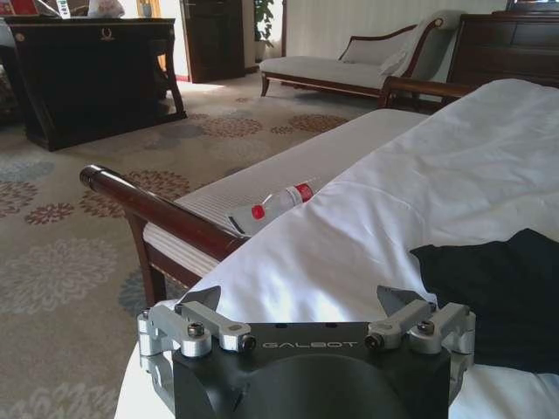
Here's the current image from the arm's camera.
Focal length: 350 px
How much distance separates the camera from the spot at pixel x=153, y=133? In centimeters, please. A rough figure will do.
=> 269
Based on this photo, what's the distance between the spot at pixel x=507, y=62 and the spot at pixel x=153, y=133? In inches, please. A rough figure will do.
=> 111
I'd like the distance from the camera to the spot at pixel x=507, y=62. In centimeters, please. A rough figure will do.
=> 264
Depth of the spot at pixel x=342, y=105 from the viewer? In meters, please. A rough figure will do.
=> 3.55
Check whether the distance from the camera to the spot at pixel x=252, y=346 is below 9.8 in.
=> Yes.
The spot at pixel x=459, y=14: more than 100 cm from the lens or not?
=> Yes.
